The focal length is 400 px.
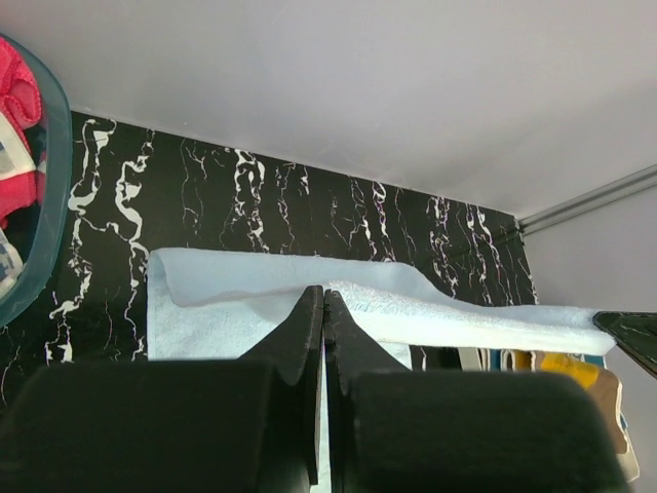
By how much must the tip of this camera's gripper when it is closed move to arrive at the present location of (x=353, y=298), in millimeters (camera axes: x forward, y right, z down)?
(24, 12, 1)

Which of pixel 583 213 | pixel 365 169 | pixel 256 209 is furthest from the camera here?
pixel 583 213

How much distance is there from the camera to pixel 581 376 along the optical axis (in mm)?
614

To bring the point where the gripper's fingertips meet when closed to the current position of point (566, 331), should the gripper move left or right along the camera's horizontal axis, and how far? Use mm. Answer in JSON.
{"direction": "right", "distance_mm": 192}

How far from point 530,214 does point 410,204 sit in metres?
0.356

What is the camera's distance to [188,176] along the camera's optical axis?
0.446 metres

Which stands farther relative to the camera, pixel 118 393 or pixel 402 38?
pixel 402 38

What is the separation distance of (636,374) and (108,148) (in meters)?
0.885

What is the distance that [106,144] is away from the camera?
40.6cm

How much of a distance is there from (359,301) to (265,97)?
310 mm

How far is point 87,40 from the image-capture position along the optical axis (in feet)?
1.064

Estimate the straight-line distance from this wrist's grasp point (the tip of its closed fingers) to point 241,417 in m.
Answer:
0.116

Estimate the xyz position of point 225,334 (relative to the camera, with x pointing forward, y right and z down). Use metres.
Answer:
(0.409, -0.107, 0.086)

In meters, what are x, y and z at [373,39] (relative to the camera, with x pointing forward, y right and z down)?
(0.356, 0.039, -0.189)

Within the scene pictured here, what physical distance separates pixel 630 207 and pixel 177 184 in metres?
0.773

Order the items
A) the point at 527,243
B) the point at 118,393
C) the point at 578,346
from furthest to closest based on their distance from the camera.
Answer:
the point at 527,243
the point at 578,346
the point at 118,393

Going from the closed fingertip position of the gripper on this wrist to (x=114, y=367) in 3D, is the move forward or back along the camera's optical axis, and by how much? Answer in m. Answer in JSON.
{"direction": "back", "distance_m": 0.114}

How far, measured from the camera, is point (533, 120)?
0.510 metres

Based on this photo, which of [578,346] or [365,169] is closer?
[578,346]

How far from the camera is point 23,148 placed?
33.0cm

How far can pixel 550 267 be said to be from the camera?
83.7 centimetres

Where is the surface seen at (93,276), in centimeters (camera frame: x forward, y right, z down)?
(36.0, -21.4, 2.4)

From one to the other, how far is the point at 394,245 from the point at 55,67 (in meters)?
0.447

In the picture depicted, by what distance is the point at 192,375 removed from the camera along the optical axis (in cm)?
3.4

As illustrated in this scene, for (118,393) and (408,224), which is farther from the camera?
(408,224)

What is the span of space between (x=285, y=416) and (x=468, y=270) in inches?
26.56

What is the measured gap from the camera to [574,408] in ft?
0.107
